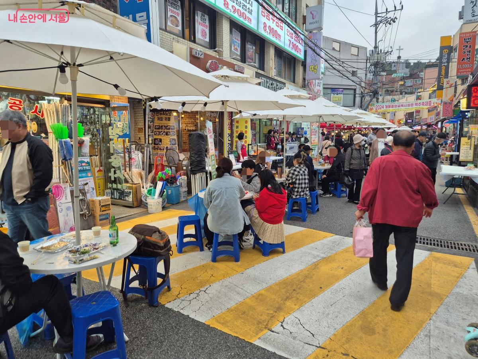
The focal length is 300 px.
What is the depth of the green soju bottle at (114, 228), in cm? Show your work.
Edges: (113, 215), (113, 246)
True size ≈ 31.8 cm
Apparent size = 246 - 215 = 31 px
Depth = focal length * true size / apparent size = 300 * 31.8 / 31 = 307.7 cm
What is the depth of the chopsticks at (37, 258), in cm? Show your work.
Edges: (43, 252), (31, 265)
True size ≈ 15.0 cm
Apparent size = sqrt((43 - 31)^2 + (265 - 252)^2) = 18 px
Depth = focal length * true size / apparent size = 300 * 15.0 / 18 = 250.0 cm
